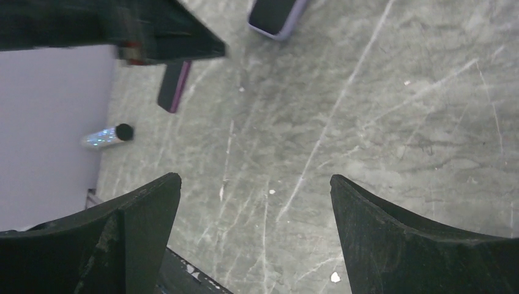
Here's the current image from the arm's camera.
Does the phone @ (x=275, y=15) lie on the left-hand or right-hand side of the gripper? right
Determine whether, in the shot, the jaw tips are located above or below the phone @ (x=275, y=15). below
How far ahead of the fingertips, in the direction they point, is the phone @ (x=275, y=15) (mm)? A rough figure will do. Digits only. 237
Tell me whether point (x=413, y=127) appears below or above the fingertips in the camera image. above
